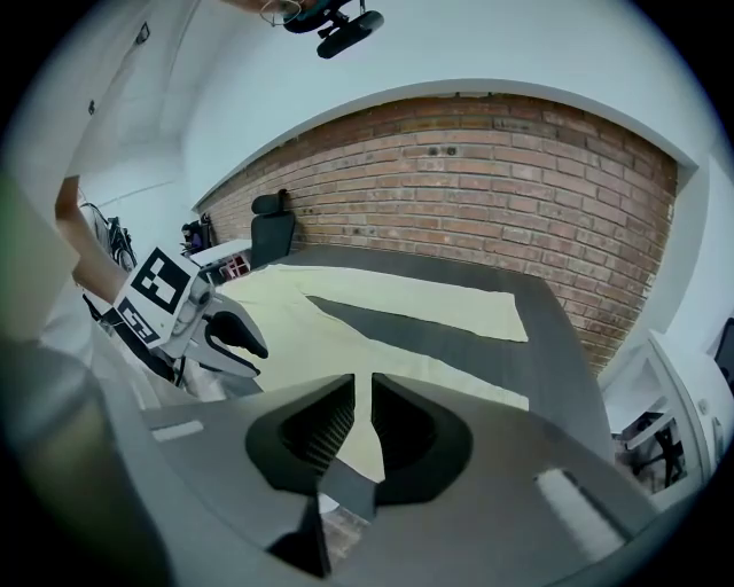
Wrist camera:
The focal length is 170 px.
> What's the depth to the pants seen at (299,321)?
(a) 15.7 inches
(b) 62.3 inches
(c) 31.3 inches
a
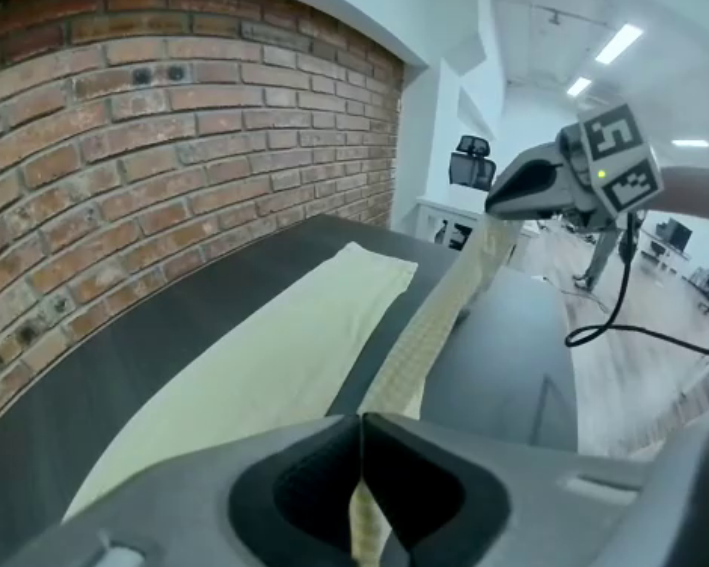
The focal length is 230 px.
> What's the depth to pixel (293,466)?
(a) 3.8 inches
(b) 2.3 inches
b
